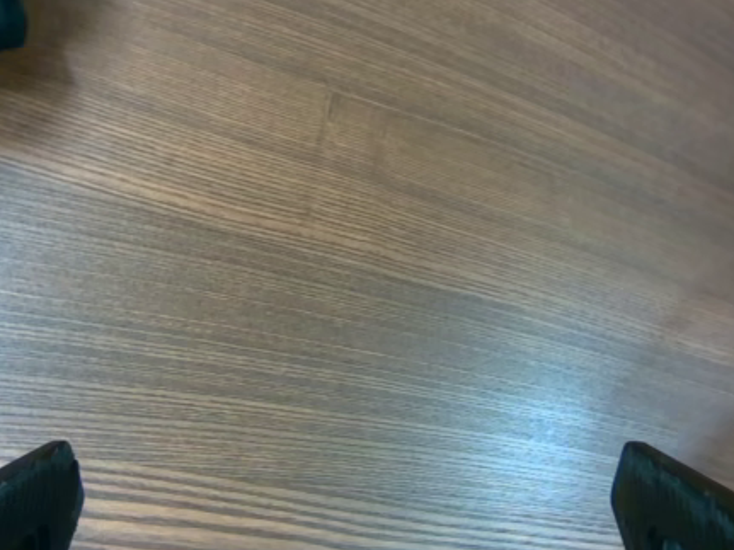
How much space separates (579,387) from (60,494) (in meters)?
0.33

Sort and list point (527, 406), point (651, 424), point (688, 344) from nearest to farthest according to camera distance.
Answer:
point (527, 406), point (651, 424), point (688, 344)

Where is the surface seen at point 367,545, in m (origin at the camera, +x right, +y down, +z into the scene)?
(0.000, 0.137, 0.278)

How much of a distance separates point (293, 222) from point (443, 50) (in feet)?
0.55

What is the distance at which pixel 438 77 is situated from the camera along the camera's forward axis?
14.32 inches

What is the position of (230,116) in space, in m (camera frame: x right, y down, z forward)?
(-0.074, -0.086, 0.297)

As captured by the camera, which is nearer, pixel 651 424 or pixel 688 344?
pixel 651 424

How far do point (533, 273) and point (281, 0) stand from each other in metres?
0.23

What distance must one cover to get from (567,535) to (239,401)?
213 mm

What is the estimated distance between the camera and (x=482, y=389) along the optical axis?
1.068 feet

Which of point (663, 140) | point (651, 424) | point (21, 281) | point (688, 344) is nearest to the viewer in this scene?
point (21, 281)

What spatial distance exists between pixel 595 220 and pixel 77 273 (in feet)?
1.09

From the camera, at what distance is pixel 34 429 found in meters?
0.23

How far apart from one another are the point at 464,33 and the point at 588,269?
0.18 m

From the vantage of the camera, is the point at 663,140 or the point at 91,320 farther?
the point at 663,140

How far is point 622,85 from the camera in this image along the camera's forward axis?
441 millimetres

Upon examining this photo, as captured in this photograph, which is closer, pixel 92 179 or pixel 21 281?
pixel 21 281

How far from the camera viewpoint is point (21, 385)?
230 millimetres

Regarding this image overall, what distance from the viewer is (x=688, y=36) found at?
49.5 centimetres

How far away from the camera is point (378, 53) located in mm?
348

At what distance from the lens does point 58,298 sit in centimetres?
24.3

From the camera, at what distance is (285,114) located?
0.31 meters

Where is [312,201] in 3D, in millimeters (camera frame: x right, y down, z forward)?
(-30, -40, 306)
